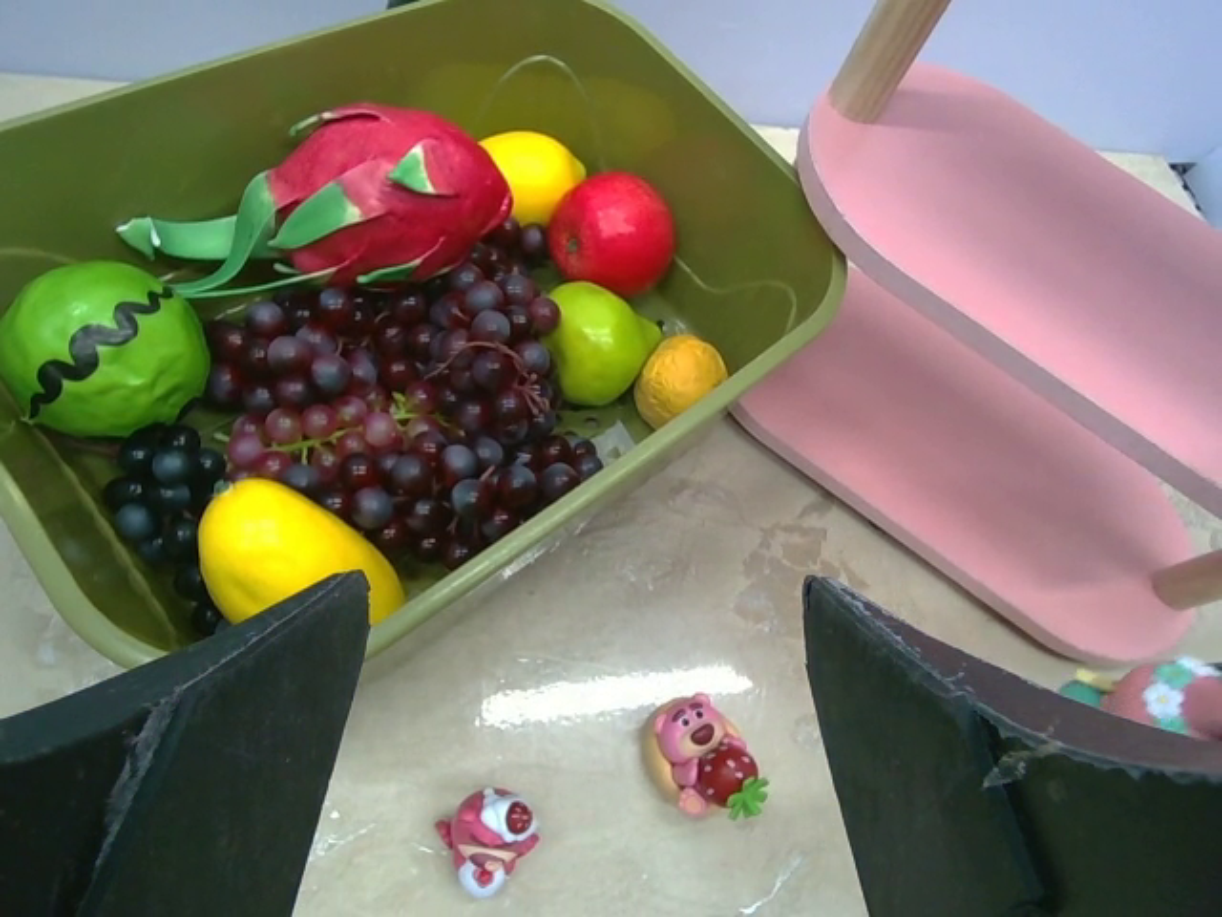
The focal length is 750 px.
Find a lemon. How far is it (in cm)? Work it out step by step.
Position in the image: (537, 163)
Edges: (521, 130), (555, 205)
Apparent size = √((555 - 521)² + (205 - 130)²) = 82 px
Physical size ≈ 5.4 cm
Distance from the camera = focal length · physical size / apparent size = 750 · 5.4 / 82 = 49.4 cm
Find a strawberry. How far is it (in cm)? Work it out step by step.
Position in the image: (728, 774)
Edges: (700, 757), (765, 802)
Apparent size = √((765 - 700)² + (802 - 757)²) = 79 px
Physical size ≈ 3.9 cm
Distance from the camera = focal length · physical size / apparent size = 750 · 3.9 / 79 = 37.0 cm
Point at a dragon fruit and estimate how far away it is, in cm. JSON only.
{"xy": [388, 191], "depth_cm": 36.3}
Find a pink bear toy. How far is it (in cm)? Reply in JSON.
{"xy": [489, 831], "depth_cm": 33.2}
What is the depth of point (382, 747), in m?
0.388
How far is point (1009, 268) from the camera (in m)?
0.367
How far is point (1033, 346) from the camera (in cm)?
34.6
